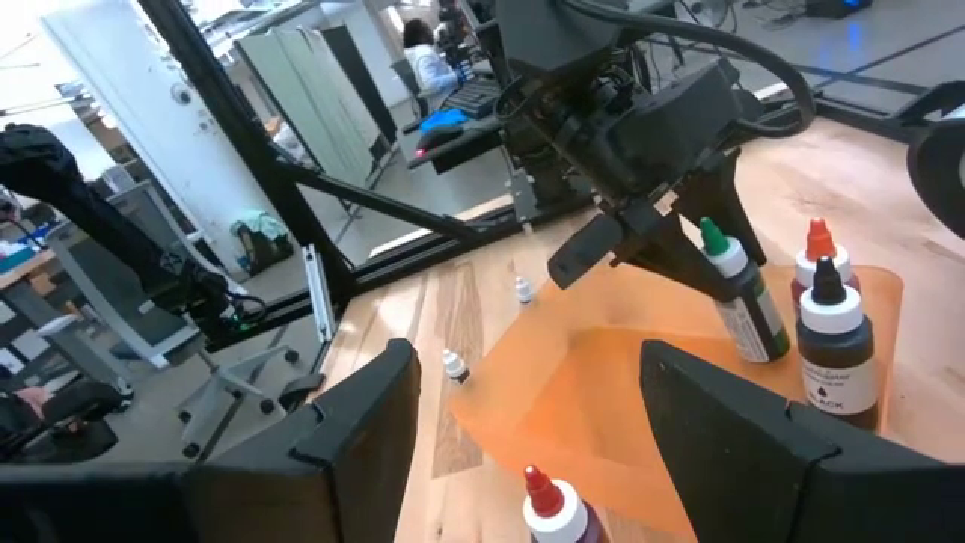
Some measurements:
- Would a person carrying the red bottle near (561, 518) over to the dark bottle near (836, 337) have to move it toward the right or the left side of the photo?
= right
- The dark bottle near (836, 337) won't move. To reach it, does the red bottle near (561, 518) go up or down in the image?
= up
